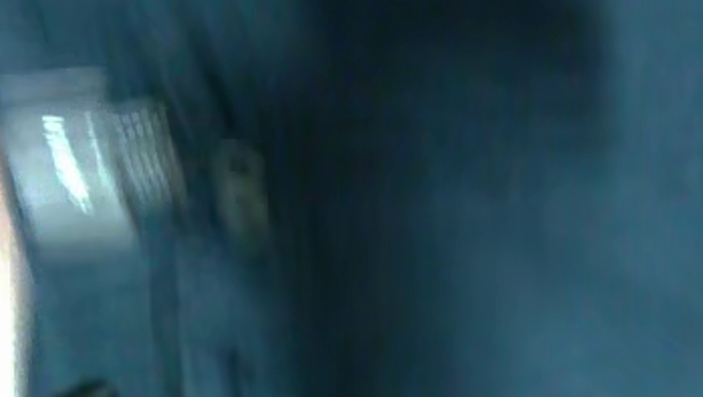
the surface at (343,230) depth from viewpoint (metres)	0.224
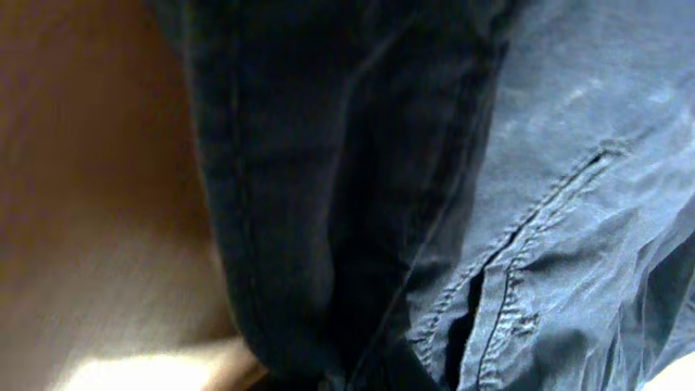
the surface at (181,174) depth from viewpoint (metres)	0.062
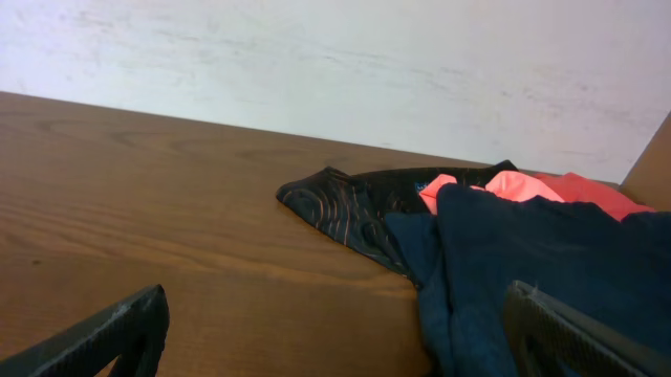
the surface at (234,75) depth from viewpoint (metres)	0.544
